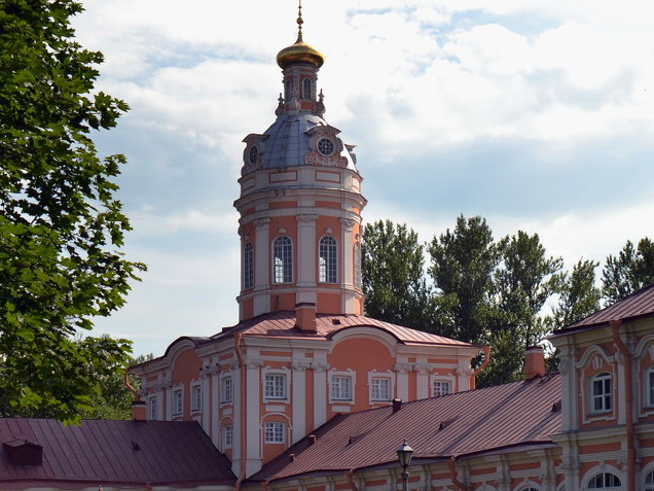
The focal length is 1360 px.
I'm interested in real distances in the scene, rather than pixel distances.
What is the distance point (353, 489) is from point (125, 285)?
92.0 feet

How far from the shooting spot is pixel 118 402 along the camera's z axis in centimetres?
7606

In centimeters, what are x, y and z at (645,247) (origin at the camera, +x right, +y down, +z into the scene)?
(1567, 10, 6675)

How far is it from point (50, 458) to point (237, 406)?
7003 mm

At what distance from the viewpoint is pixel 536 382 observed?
138 ft

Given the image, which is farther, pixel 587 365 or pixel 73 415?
pixel 587 365

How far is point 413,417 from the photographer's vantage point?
45.7m

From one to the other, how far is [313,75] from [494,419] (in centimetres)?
2136

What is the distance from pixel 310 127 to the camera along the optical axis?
5492cm

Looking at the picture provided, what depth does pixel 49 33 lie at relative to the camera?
56.0ft

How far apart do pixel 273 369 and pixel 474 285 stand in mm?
25517

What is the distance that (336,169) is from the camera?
54.6 m

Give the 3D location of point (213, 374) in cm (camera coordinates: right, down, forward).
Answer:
(-442, 501, 5276)

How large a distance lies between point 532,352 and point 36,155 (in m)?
31.0

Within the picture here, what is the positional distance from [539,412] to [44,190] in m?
24.5

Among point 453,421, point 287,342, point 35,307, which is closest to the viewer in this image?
point 35,307

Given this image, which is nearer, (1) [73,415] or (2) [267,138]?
(1) [73,415]

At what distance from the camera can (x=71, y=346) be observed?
16430 millimetres

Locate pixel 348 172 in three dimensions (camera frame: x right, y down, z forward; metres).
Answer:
(0.85, -2.95, 54.96)

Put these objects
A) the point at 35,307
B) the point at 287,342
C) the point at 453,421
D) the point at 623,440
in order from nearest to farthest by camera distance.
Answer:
the point at 35,307 → the point at 623,440 → the point at 453,421 → the point at 287,342

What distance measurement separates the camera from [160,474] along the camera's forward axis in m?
50.0

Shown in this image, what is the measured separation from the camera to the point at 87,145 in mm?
17364

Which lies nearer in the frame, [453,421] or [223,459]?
[453,421]
